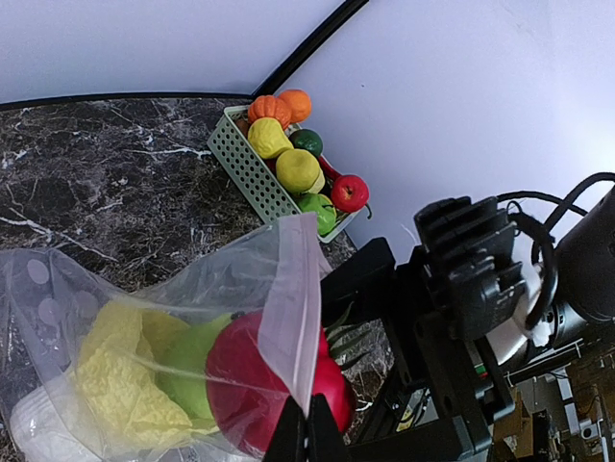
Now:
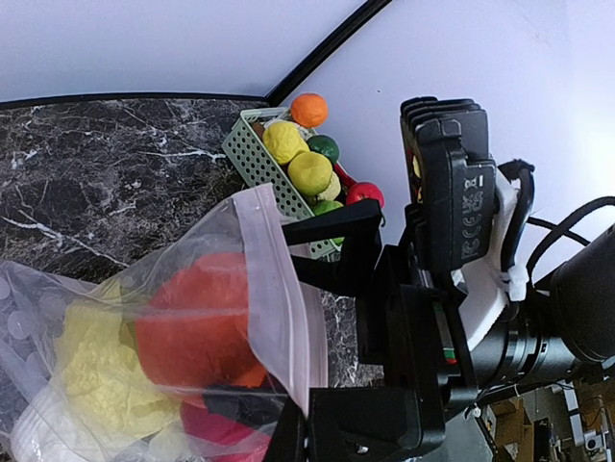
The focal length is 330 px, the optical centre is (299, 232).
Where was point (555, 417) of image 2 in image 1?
[552, 407]
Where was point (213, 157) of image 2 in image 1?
[199, 154]
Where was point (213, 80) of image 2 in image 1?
[199, 79]
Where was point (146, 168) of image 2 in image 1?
[132, 166]
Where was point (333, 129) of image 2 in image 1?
[317, 122]
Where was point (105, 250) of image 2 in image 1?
[92, 245]
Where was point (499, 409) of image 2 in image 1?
hidden
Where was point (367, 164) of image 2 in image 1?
[353, 158]
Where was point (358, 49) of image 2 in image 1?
[342, 45]
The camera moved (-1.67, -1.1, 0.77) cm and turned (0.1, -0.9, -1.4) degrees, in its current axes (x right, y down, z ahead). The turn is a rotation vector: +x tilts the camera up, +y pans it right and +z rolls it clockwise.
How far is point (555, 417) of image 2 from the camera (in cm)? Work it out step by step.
Same point in image 1: (552, 407)
Lens distortion: too large to triangulate
Depth by eye: about 272.0 cm
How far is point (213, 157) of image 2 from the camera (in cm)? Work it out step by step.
Same point in image 1: (199, 154)
Lens distortion: small
With the camera's turn undone = (199, 154) rotated by (-0.1, 0.9, 1.4) degrees = (207, 153)
Shift in x = 207 - 213 = -6 px, too small to triangulate
Depth by eye: about 55.8 cm
